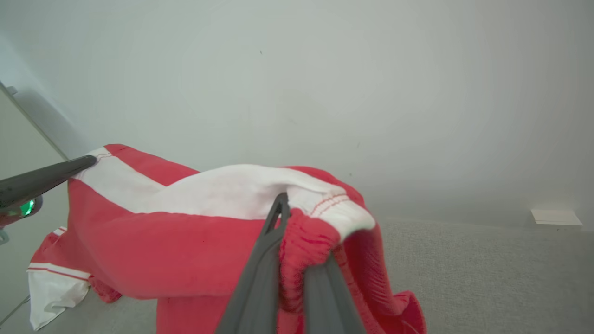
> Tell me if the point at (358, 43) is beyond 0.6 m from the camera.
No
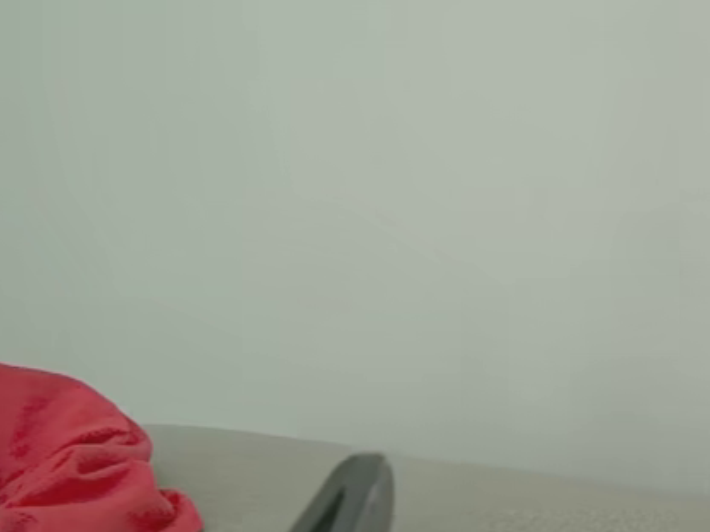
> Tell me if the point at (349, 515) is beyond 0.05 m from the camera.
Yes
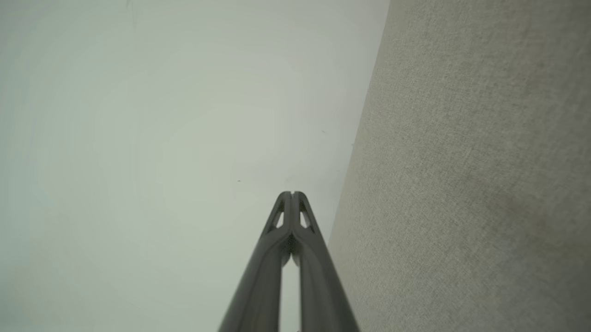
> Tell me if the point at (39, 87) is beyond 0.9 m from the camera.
No
